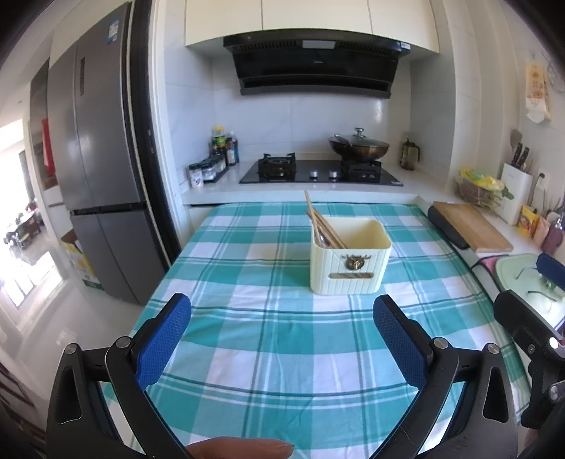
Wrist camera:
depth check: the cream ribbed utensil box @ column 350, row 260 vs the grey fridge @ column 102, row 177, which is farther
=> the grey fridge
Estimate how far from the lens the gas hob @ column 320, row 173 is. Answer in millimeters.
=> about 1022 millimeters
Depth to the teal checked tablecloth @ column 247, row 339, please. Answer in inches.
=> about 14.6 inches
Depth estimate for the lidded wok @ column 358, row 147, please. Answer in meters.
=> about 0.886 meters
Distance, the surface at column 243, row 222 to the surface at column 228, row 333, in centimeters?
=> about 44.4 centimeters
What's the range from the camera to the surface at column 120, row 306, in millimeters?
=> about 1299 millimeters
